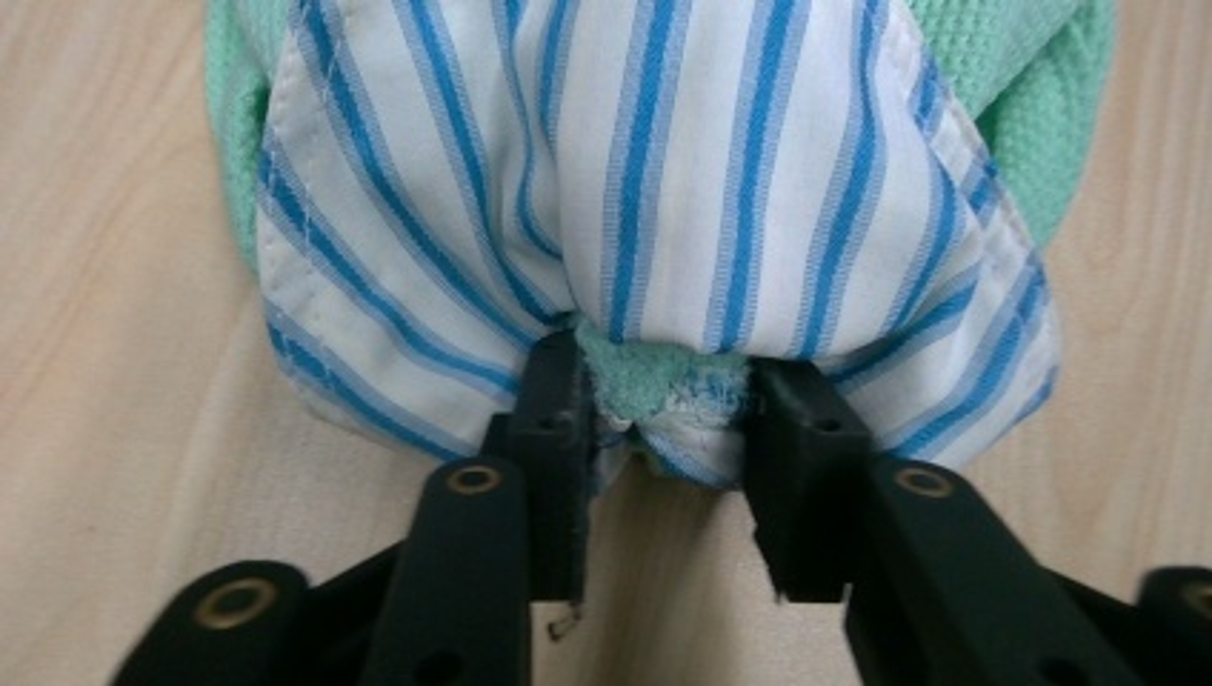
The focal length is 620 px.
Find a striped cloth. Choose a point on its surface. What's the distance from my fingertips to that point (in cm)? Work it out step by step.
Where the fingertips would meet: at (662, 378), depth ≈ 11.2 cm
Striped cloth: at (693, 172), depth ≈ 6.8 cm
Forward = object depth − fingertip depth = 6.8 − 11.2 = -4.4 cm
Right of the fingertips ≈ -0.1 cm
Down from the fingertips ≈ -2.5 cm
Straight-line distance = √(forward² + right² + down²) = √((-4.4)² + (-0.1)² + (-2.5)²) = 5.1 cm
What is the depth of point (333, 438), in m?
0.110
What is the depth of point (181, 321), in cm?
11.2
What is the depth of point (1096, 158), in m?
0.129
